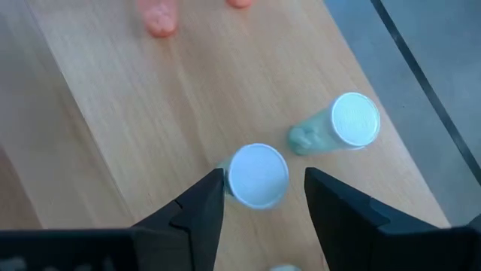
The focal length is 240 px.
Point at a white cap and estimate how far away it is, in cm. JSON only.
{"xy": [258, 175], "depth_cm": 10.0}
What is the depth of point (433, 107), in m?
1.481
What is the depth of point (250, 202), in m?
0.096
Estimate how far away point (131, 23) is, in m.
0.163
